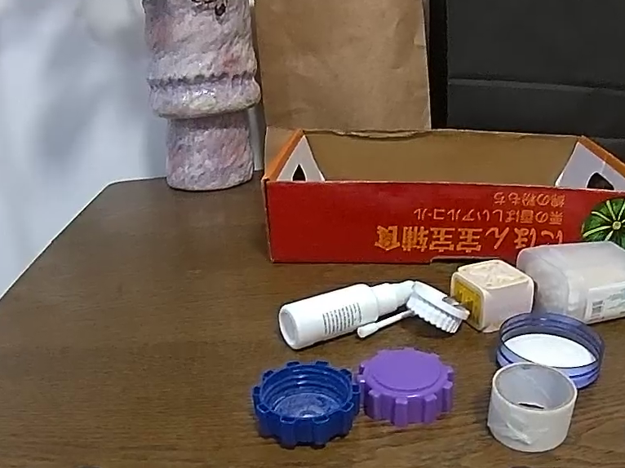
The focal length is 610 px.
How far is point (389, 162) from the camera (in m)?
0.680
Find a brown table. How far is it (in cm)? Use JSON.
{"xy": [148, 350], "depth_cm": 39.6}
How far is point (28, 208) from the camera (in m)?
0.845
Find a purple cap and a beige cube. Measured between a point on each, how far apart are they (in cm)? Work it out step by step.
Purple cap: at (406, 386), depth ≈ 31.5 cm
Beige cube: at (492, 294), depth ≈ 38.0 cm
Difference in the image plane ≈ 8.5 cm
Depth difference = 38.0 - 31.5 = 6.5 cm
Straight-line distance = √(difference in the image plane² + depth difference²) = √(8.5² + 6.5²) = 10.7 cm
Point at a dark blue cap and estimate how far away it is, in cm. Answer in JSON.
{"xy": [307, 403], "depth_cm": 31.0}
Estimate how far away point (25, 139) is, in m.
0.795
